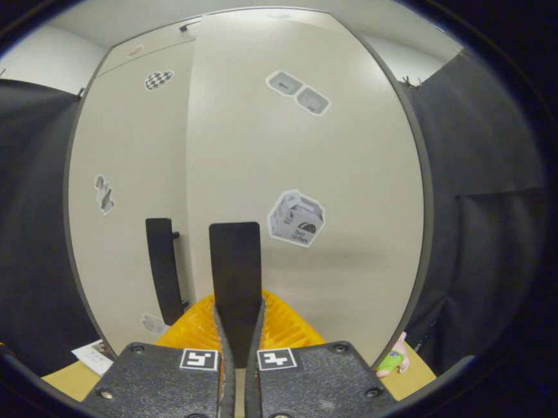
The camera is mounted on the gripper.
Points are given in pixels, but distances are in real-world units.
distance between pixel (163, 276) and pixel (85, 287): 0.211 metres.
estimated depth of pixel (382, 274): 0.184 metres.
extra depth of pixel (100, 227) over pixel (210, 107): 0.031 metres.
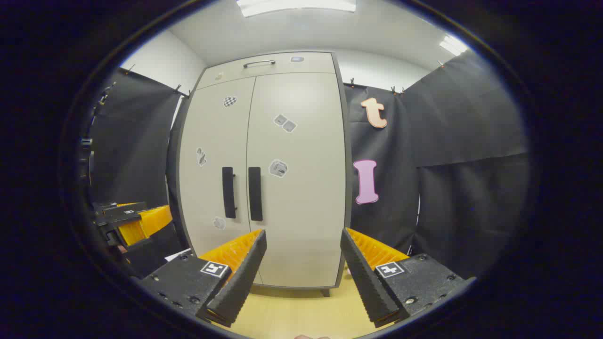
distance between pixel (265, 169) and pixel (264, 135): 0.101 metres.
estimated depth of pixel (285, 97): 0.371 metres.
